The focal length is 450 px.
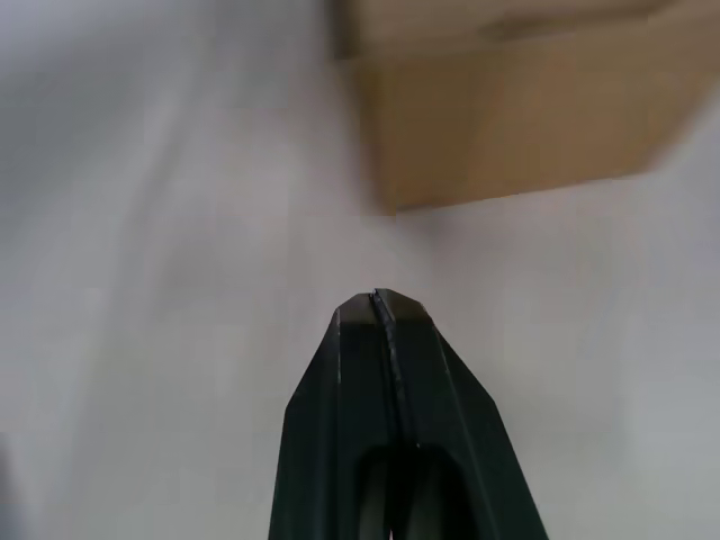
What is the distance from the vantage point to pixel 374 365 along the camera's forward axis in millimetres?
66

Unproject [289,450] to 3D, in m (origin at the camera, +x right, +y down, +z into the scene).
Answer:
(-0.008, 0.024, 0.057)

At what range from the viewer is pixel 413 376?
63 mm

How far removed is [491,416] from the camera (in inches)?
2.42

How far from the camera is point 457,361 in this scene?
68 mm

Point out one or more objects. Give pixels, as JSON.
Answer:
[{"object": "box", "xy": [518, 107]}]

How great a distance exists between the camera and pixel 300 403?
62 millimetres

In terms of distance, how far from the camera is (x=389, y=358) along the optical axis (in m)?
0.07

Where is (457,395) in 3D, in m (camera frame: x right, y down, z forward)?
(0.015, 0.018, 0.062)

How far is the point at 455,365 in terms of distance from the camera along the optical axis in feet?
0.22

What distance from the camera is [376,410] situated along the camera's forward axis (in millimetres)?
60
